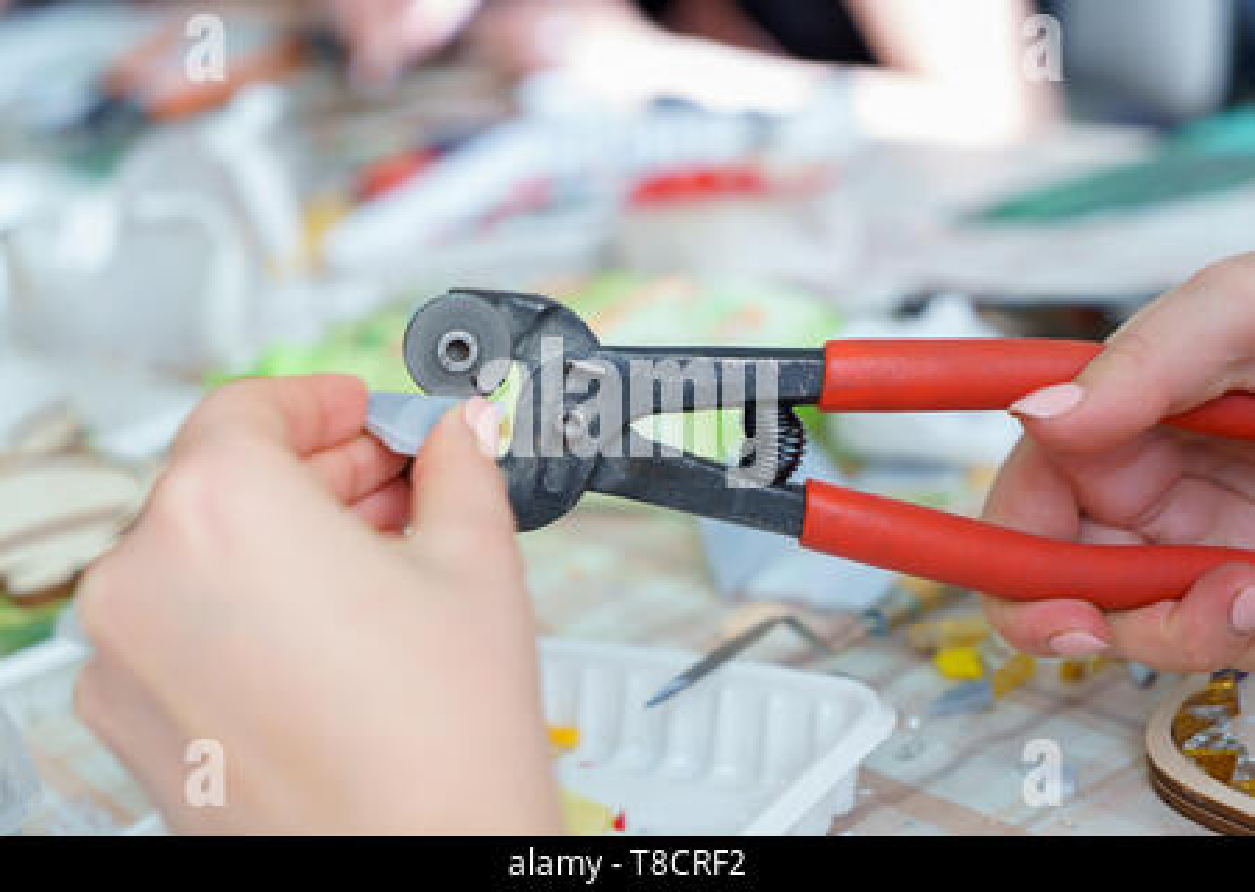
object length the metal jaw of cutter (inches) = 3.8
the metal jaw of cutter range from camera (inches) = 20.3
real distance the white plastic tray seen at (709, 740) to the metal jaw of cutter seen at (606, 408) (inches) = 4.2
